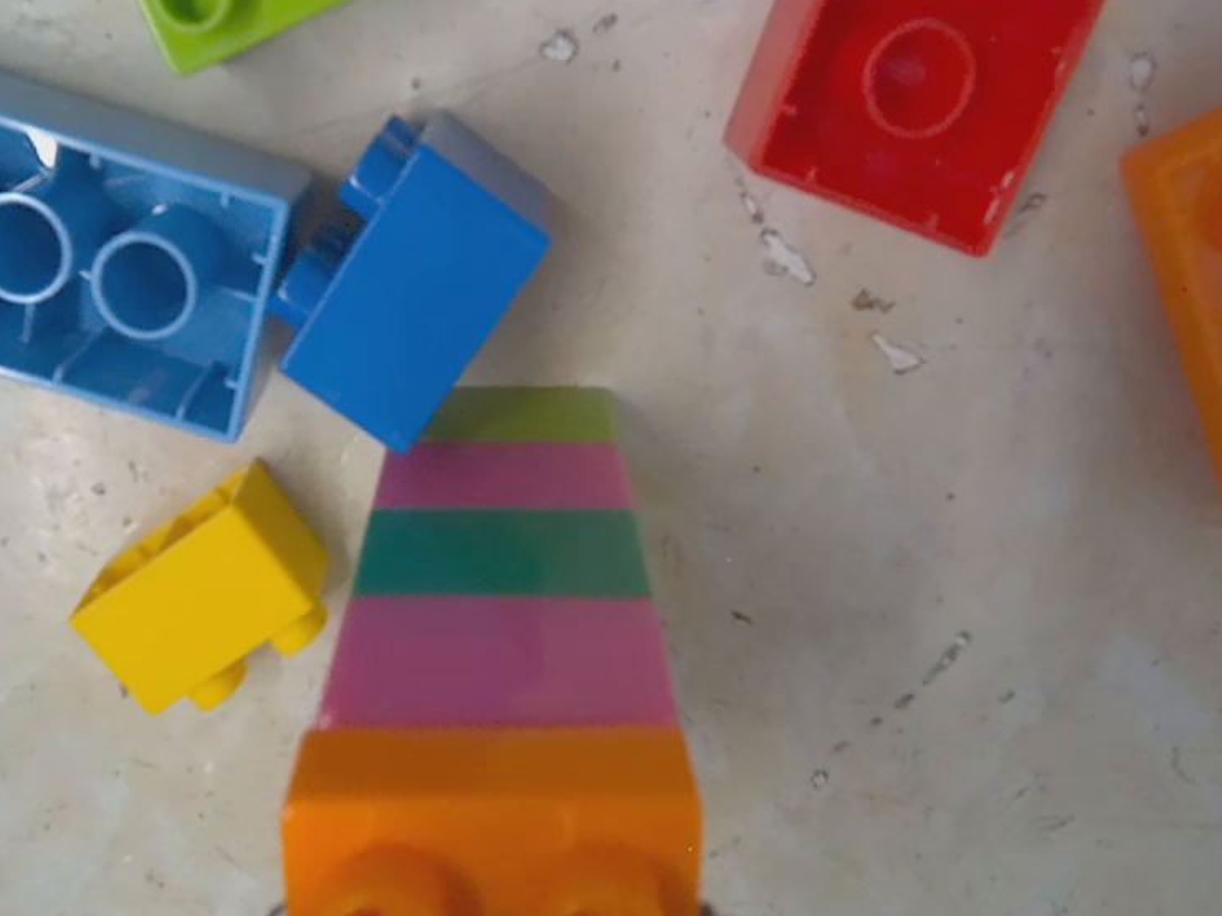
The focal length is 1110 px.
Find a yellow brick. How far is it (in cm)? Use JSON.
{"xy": [212, 592], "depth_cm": 16.2}
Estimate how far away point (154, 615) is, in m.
0.162
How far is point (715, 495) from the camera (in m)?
0.172
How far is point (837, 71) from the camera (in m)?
0.136
